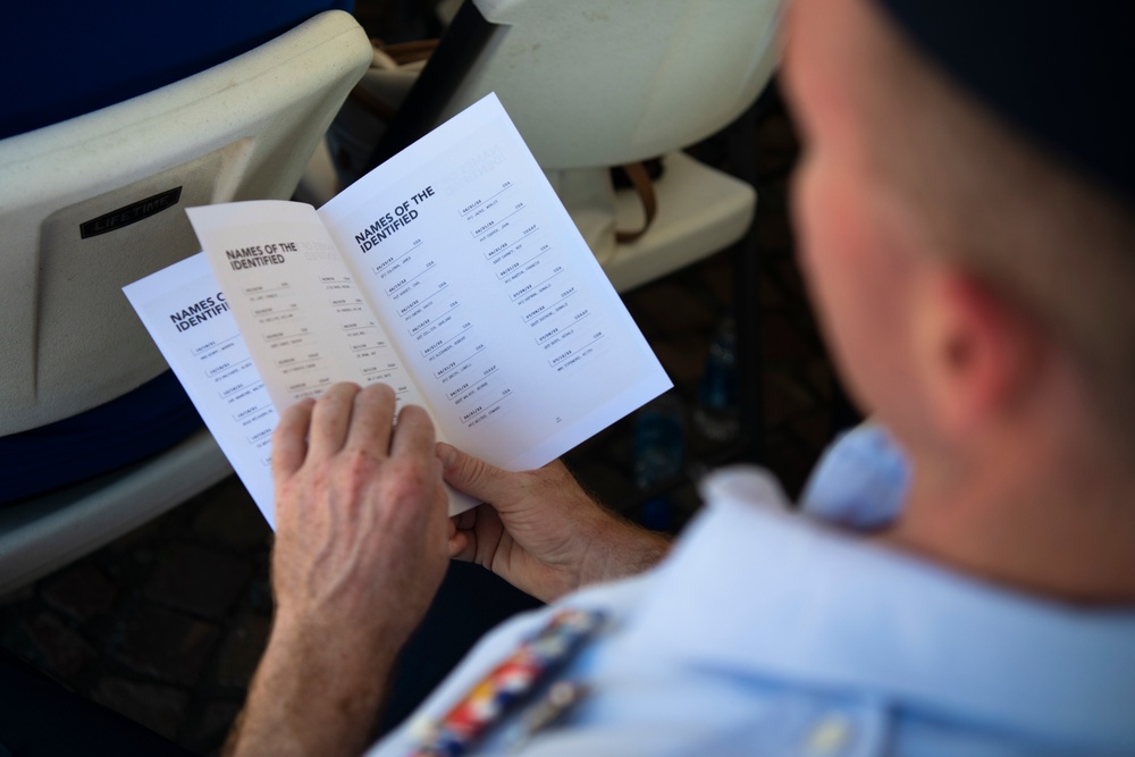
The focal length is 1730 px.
**Seen from the camera, which is farther off, the spot at pixel [1134, 27] or the spot at pixel [576, 280]?**
The spot at pixel [576, 280].

**Seen from the camera, which is farther off, the spot at pixel [134, 434] or the spot at pixel [401, 486]?**
The spot at pixel [134, 434].

**Compute the depth of the open booklet in camera coordinates.**
118 centimetres.

**Between the spot at pixel [401, 486] and the open booklet at [406, 304], what's the distance?**
17 centimetres.

**What's the length of the vector from the spot at pixel [134, 434] to the spot at pixel [1134, 27]?**
82 centimetres.

